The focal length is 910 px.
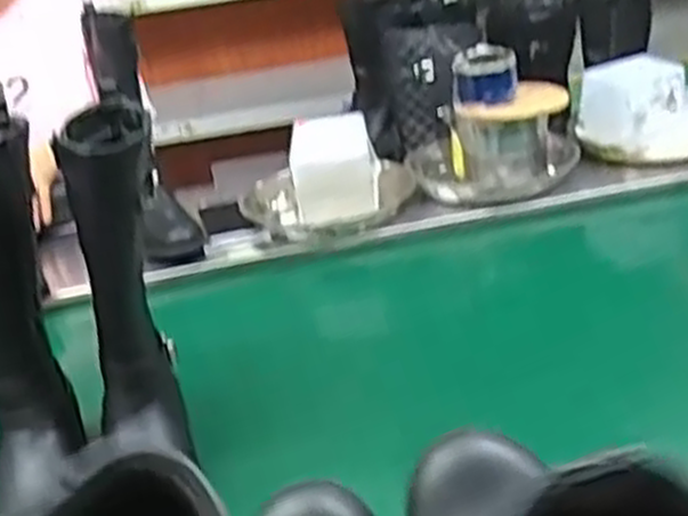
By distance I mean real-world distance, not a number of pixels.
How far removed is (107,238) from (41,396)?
0.169 meters

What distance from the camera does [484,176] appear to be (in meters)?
1.313

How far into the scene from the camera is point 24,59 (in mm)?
1469

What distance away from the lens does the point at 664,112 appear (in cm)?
133.2

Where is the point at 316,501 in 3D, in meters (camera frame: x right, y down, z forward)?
(-0.012, 0.104, 0.389)

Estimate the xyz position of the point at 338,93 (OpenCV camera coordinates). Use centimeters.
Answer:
(-1.8, -52.3, 287.5)

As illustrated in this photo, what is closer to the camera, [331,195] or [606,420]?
[331,195]

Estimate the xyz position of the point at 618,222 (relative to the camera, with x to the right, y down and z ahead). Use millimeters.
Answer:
(402, -53, 1330)

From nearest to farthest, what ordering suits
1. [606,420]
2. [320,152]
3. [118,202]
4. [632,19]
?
[118,202], [320,152], [606,420], [632,19]

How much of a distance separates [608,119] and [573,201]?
137 mm

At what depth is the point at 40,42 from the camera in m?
1.465

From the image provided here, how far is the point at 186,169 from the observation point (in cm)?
286.4

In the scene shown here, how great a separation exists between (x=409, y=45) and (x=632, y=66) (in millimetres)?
349

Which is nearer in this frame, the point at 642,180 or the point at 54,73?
the point at 642,180

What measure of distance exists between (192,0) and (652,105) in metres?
1.391

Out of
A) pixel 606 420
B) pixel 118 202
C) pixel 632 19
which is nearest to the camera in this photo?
pixel 118 202

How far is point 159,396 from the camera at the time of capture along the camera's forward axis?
0.800m

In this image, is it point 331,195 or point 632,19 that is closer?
point 331,195

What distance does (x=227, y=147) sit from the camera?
2885 millimetres

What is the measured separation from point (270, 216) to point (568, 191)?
18.44 inches

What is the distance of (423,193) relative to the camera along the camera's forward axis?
52.37 inches

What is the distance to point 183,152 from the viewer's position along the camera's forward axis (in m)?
2.874

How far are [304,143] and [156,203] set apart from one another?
0.728 ft
